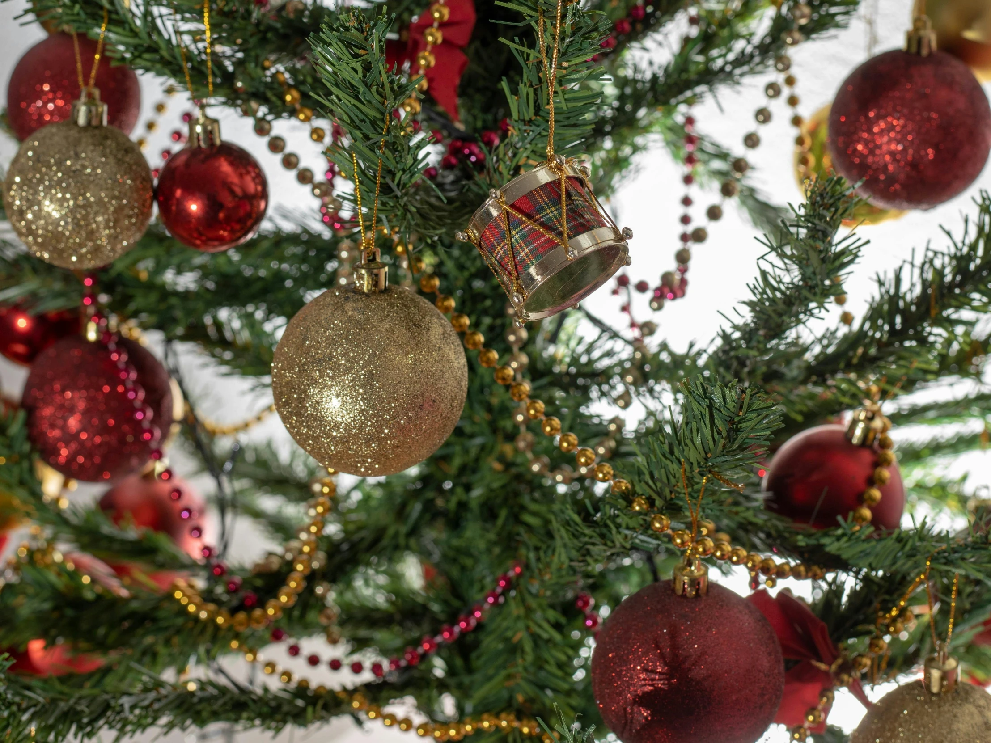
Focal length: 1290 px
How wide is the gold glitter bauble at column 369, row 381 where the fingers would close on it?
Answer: 0.059 m
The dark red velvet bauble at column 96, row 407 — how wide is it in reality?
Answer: 0.058 m
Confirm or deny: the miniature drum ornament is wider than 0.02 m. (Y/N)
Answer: Y
